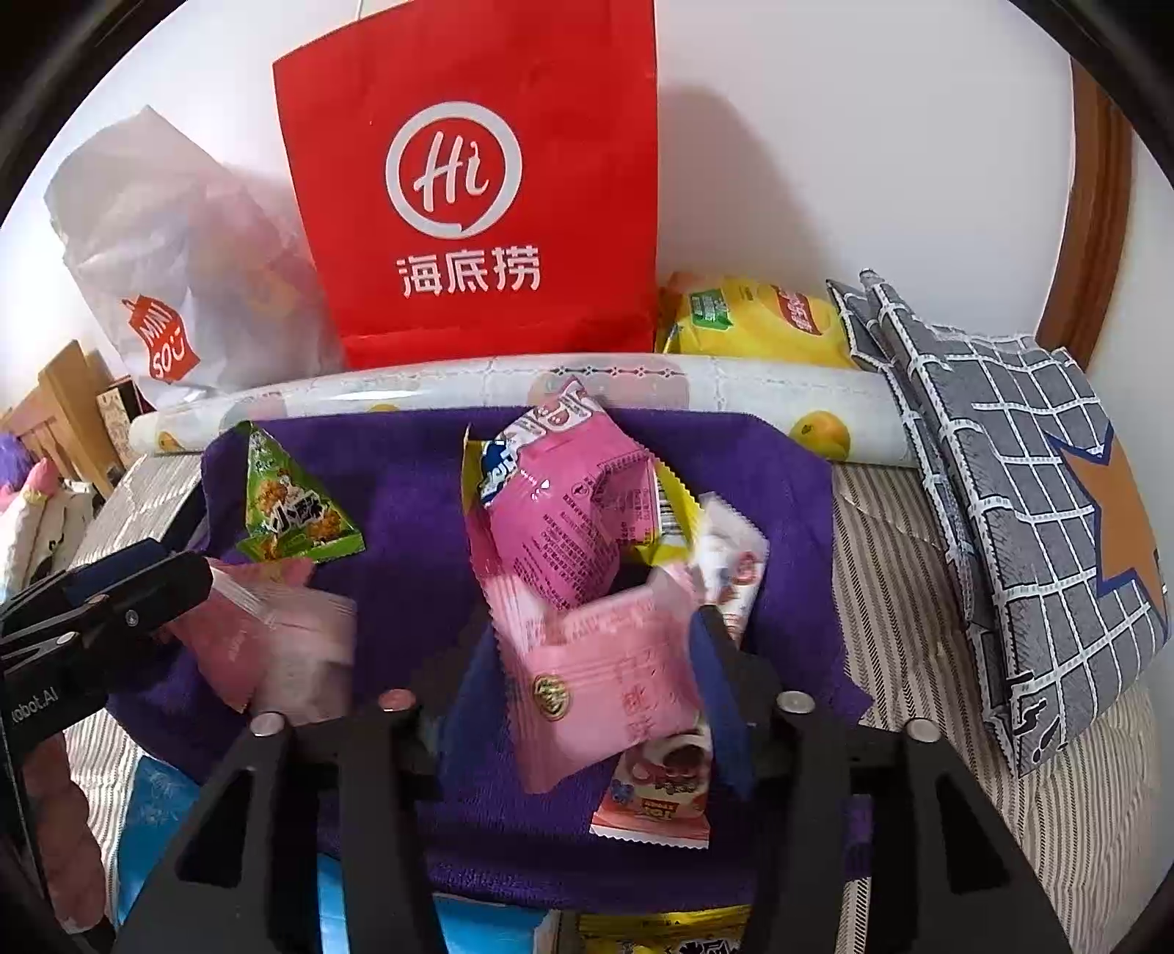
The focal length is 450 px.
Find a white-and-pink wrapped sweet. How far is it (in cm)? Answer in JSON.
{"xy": [660, 786], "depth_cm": 11.9}
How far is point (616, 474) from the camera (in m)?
0.153
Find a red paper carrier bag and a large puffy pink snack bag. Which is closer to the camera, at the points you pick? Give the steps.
Red paper carrier bag: pixel (469, 183), depth ≈ 19.3 cm
Large puffy pink snack bag: pixel (565, 505), depth ≈ 14.6 cm
Compare the depths: 14.6 < 19.3
Closer: large puffy pink snack bag
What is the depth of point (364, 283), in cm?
24.3
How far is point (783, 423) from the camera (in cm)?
22.1
